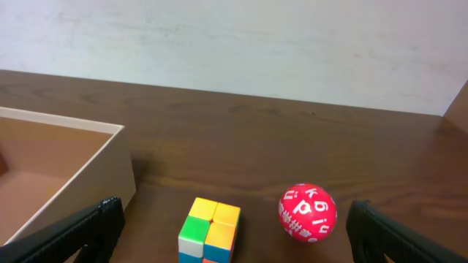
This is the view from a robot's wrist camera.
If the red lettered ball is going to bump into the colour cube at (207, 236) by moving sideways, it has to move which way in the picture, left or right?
left
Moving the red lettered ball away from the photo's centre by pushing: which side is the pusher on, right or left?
left
